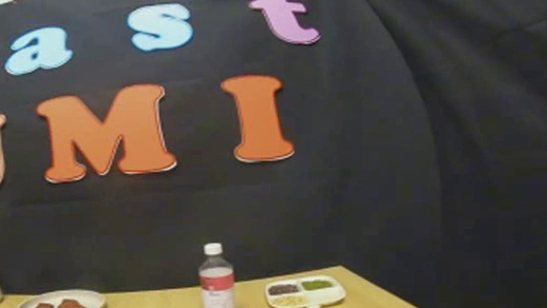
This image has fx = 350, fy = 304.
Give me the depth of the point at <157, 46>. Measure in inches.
33.8 in

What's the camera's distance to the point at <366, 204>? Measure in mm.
954 mm

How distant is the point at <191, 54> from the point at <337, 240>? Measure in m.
0.689 m

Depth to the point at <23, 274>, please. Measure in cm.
70.8 cm

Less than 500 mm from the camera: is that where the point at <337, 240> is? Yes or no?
no

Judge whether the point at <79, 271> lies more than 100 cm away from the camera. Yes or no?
no

